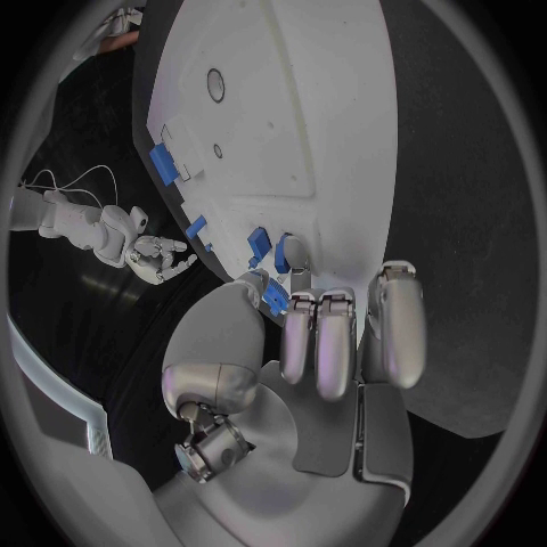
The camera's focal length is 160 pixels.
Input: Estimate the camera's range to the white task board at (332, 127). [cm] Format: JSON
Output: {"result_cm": 6.7}
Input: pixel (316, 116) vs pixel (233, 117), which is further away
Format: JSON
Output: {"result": "pixel (233, 117)"}
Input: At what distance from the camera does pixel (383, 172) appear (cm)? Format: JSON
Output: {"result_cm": 6.6}
